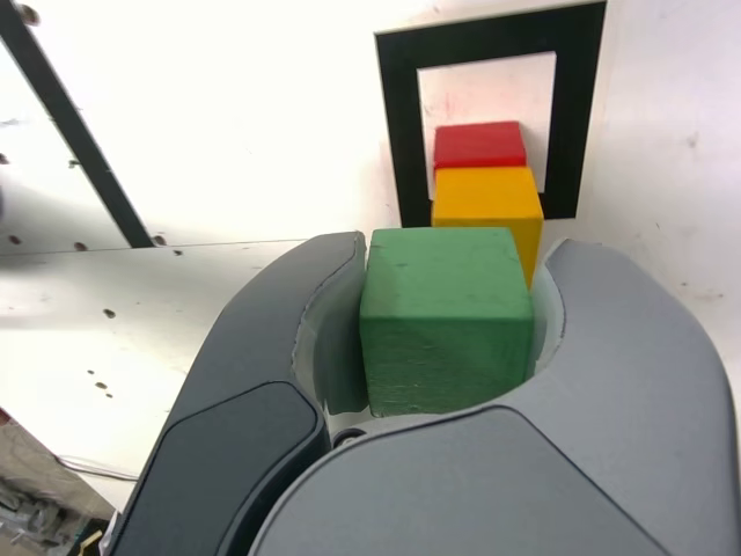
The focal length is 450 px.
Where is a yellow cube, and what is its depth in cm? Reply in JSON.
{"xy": [488, 197], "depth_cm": 17.4}
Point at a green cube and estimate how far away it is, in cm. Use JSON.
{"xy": [447, 320], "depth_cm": 9.9}
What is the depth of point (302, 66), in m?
0.216
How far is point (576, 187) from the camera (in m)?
0.236
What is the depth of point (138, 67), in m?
0.228
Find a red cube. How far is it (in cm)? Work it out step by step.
Pixel: (478, 146)
Endpoints: (435, 146), (524, 143)
Span in pixels = sqrt((524 - 435)**2 + (146 - 143)**2) = 89 px
Real span ~ 3.9 cm
Distance from the camera = focal length * real span / span in pixels = 450 * 3.9 / 89 = 19.7 cm
